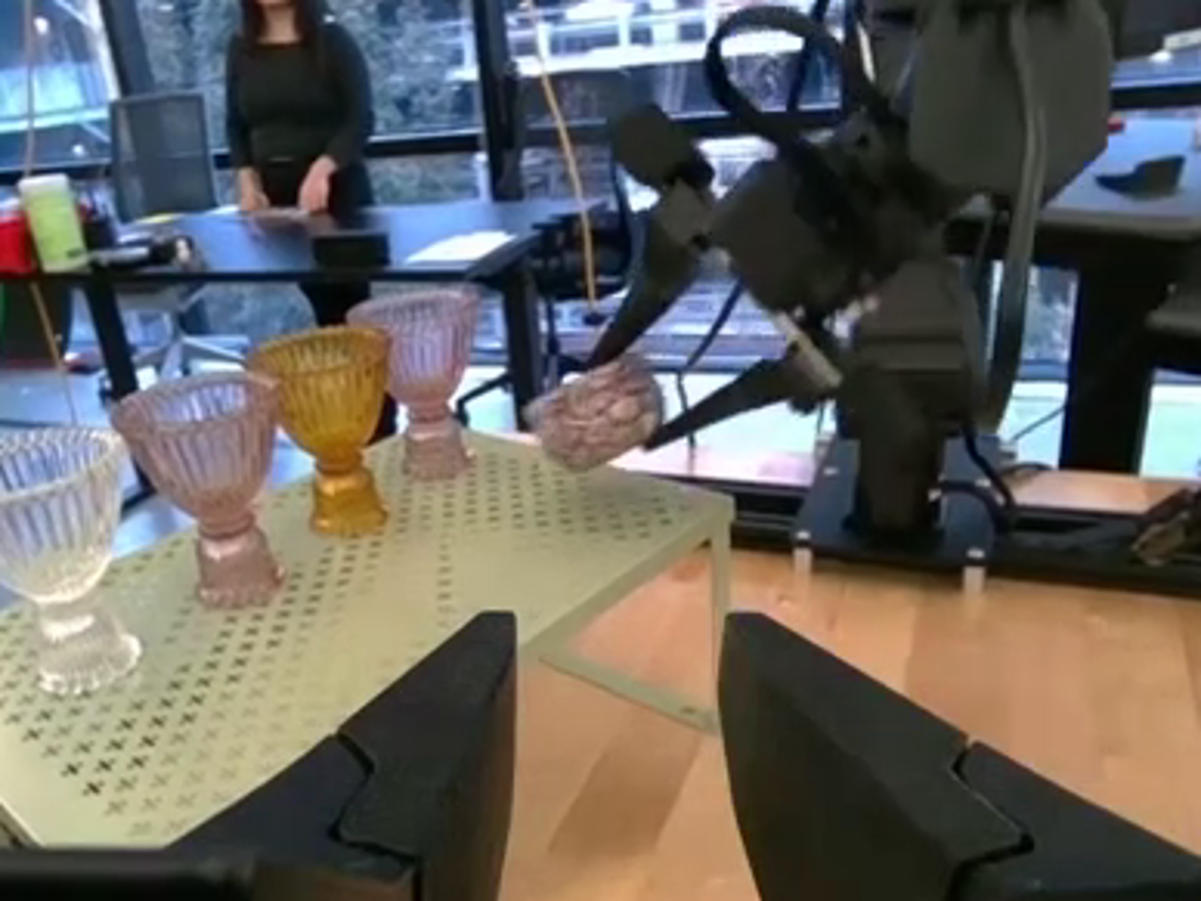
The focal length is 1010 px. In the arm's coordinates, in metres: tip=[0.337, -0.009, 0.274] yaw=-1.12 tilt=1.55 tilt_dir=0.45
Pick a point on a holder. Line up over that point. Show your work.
Holder: at (598, 410)
Where the gripper would land: below the picture
Offset right in the picture ≈ 0.019 m
Offset up in the picture ≈ 0.349 m
Picture right, in the arm's axes = (cos(yaw), sin(yaw)) = (cos(-1.12), sin(-1.12)) = (0.436, -0.900)
Picture up, in the arm's axes = (-sin(yaw), cos(yaw)) = (0.900, 0.436)
Move = offset right × picture right + offset up × picture up = 0.019 × (0.436, -0.900) + 0.349 × (0.900, 0.436) = (0.322, 0.135) m
Goal = tip + move = (0.337, -0.009) + (0.322, 0.135) = (0.659, 0.126) m
Distance to move = √(0.322² + 0.135²) = 0.349 m
Already lined up (within 0.02 m)? 0.349 ≥ 0.02, so no
